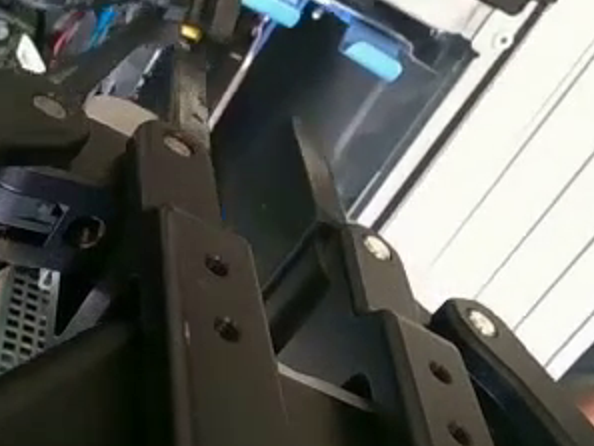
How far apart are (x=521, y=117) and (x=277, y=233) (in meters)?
0.308

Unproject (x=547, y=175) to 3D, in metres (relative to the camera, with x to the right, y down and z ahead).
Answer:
(0.133, -0.027, 0.442)

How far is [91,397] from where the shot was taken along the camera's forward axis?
79 millimetres

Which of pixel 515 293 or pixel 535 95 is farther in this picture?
pixel 515 293

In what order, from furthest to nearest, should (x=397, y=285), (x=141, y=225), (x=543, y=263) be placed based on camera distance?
1. (x=543, y=263)
2. (x=397, y=285)
3. (x=141, y=225)

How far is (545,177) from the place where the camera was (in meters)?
0.442

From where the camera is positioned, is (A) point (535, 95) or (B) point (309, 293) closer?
(B) point (309, 293)

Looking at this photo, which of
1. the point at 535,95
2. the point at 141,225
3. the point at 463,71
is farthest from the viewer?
the point at 535,95

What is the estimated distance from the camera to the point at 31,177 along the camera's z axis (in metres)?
0.102

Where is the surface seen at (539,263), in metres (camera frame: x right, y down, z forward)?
(0.137, 0.022, 0.477)

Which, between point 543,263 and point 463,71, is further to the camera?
point 543,263

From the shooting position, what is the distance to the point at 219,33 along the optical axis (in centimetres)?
16.3

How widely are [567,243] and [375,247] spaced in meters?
0.369

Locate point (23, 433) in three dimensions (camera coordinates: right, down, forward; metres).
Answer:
(-0.025, 0.019, 0.072)

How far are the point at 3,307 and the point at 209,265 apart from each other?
0.229m

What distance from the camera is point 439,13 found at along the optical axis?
189 millimetres

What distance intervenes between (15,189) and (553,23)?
341 millimetres

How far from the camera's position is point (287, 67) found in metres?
0.311

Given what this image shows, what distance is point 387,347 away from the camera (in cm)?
10.2

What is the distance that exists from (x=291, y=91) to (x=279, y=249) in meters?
0.174

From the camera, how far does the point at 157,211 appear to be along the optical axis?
0.101 m

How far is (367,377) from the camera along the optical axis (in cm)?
10.5

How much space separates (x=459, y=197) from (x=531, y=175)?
4.0 centimetres
